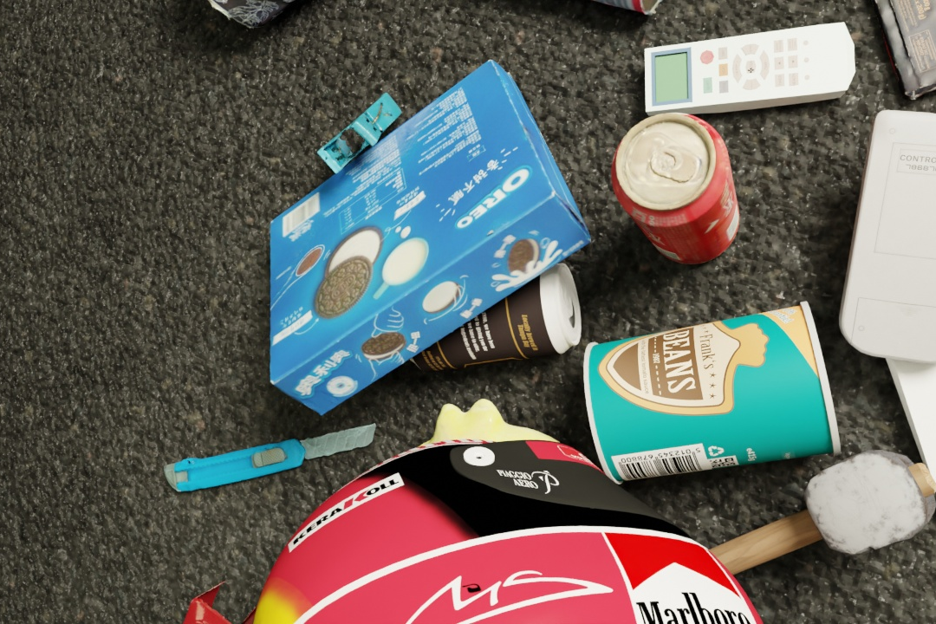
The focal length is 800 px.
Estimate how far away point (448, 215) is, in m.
0.566
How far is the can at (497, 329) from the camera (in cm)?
60.7
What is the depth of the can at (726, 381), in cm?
53.2
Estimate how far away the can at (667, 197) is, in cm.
51.6
